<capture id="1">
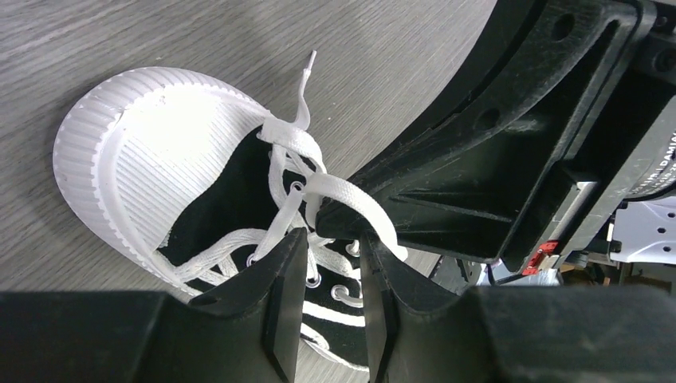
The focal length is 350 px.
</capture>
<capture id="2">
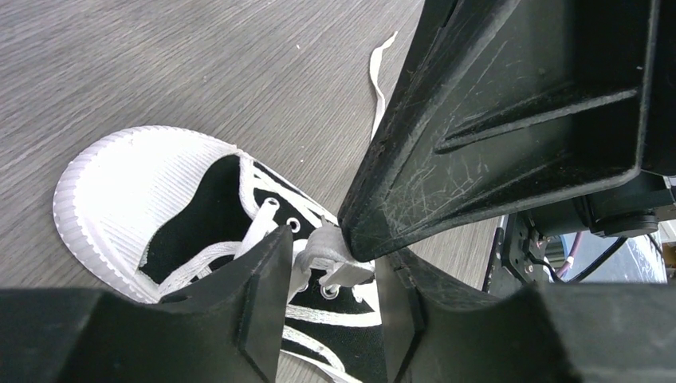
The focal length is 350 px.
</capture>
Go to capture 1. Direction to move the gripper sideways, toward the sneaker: left.
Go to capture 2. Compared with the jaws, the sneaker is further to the left in the image.
